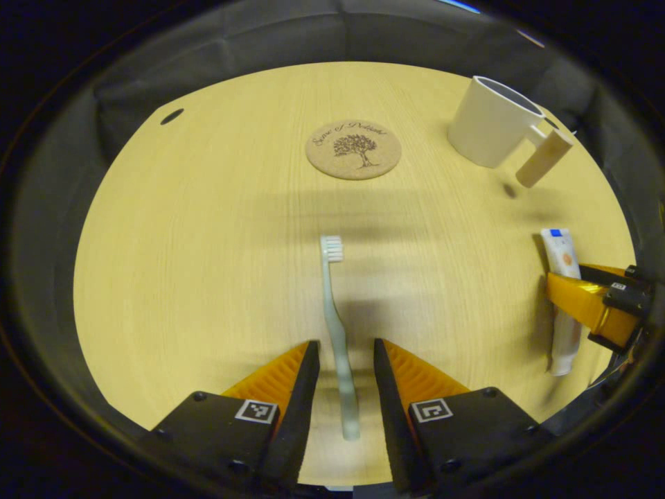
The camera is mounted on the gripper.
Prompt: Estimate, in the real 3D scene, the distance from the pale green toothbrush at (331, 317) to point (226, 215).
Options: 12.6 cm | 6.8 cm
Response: 12.6 cm

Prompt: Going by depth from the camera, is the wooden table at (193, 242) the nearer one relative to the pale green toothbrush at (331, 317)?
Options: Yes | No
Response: No

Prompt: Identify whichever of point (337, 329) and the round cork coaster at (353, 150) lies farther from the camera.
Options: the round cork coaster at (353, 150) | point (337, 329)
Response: the round cork coaster at (353, 150)

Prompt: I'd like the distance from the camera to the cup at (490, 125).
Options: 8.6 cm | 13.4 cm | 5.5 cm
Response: 13.4 cm

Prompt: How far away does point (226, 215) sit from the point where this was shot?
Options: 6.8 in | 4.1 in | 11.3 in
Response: 6.8 in

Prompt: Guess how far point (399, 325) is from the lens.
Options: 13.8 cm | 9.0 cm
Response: 13.8 cm

